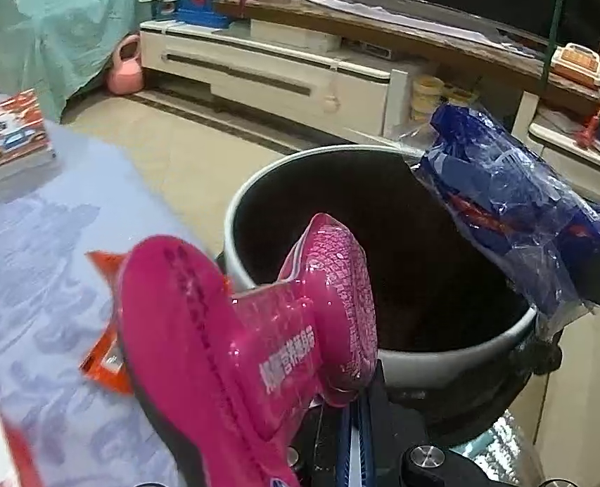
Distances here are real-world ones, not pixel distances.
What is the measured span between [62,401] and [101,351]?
3.3 cm

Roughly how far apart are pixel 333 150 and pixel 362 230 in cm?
7.7

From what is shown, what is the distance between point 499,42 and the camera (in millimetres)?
1033

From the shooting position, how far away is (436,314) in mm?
345

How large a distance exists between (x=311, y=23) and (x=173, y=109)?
690mm

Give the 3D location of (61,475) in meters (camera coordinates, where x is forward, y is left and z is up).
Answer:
(0.153, 0.110, -0.101)

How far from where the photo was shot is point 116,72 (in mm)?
1651

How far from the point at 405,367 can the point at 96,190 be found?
0.872 ft

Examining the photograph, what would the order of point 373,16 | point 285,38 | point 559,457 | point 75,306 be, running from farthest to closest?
point 285,38 → point 373,16 → point 559,457 → point 75,306

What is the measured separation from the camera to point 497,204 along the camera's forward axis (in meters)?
0.140

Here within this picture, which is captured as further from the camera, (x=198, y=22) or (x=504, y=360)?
(x=198, y=22)

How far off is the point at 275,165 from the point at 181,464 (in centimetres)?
26.4

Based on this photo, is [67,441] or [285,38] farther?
[285,38]

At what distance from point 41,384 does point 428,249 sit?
0.299 meters

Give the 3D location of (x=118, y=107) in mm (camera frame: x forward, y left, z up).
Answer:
(1651, 769, 570)

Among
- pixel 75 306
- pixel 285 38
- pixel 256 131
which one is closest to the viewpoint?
pixel 75 306

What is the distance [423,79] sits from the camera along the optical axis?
113.3 centimetres

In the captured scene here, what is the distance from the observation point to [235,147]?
1.394 metres

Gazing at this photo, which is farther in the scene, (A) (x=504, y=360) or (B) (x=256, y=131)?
(B) (x=256, y=131)

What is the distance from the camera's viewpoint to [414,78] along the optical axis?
113.5 centimetres

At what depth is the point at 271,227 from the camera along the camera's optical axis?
0.304 metres

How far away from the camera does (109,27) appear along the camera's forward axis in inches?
60.14

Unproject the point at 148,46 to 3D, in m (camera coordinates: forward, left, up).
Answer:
(1.611, 0.648, 0.822)
